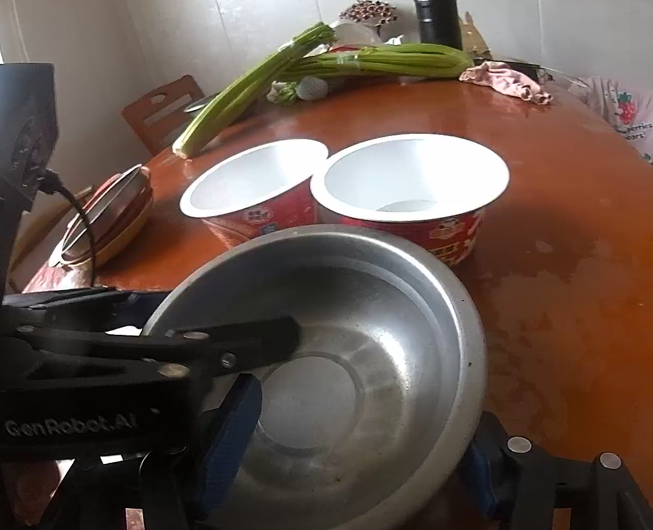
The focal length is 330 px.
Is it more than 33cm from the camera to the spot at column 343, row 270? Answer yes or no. No
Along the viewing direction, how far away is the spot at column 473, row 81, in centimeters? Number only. 50.7
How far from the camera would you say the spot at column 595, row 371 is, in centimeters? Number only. 11.1
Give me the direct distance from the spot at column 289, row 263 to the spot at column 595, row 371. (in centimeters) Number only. 16.1
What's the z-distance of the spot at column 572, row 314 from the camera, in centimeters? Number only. 13.7
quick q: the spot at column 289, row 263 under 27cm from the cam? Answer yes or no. Yes
